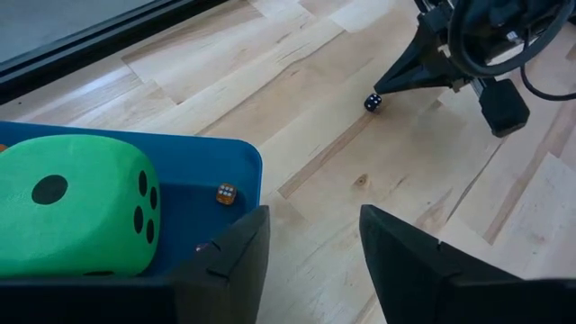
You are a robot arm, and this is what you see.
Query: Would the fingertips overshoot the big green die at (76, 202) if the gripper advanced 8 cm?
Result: yes
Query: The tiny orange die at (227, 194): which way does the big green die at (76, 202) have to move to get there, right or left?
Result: right
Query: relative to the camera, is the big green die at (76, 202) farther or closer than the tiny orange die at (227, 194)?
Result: closer
